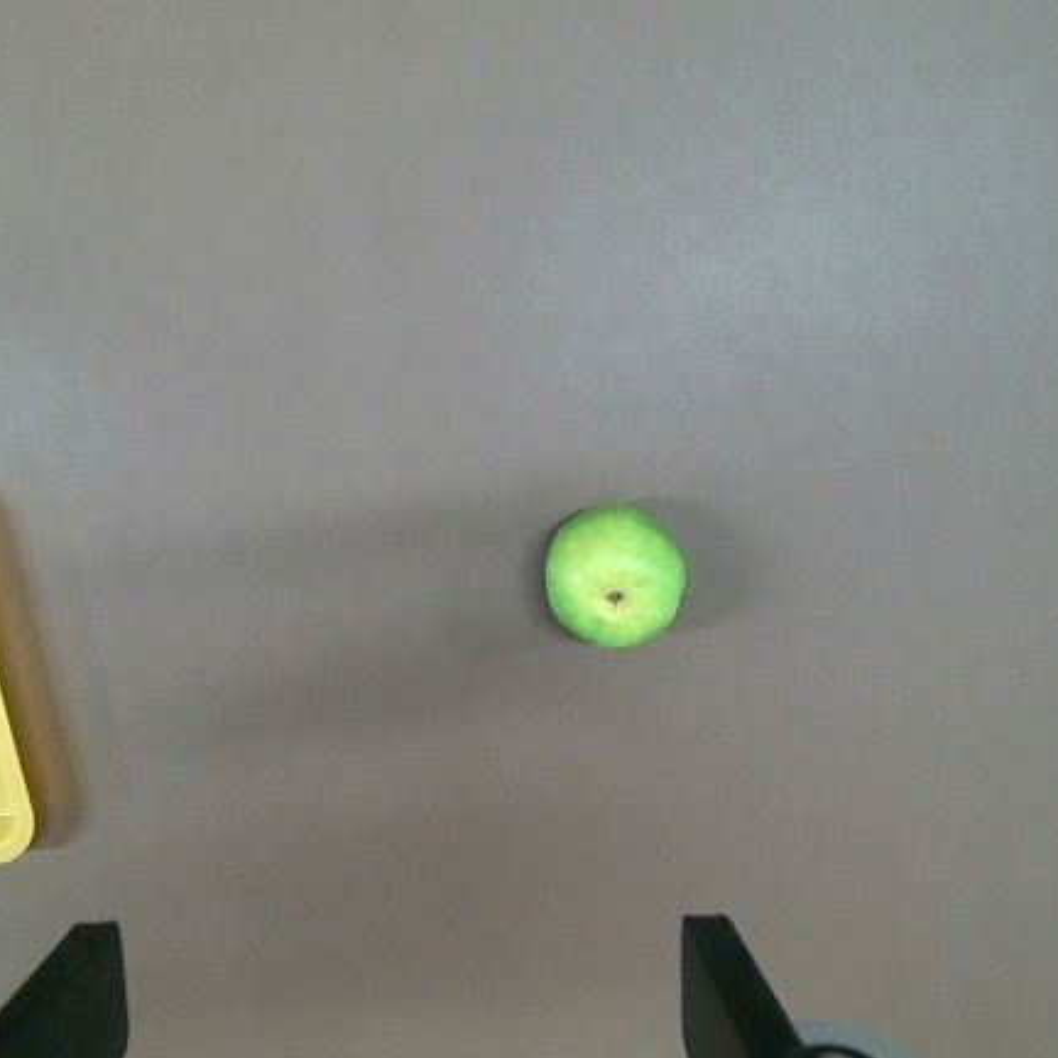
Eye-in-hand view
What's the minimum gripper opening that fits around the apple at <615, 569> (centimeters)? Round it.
7
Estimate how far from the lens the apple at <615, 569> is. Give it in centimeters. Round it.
50
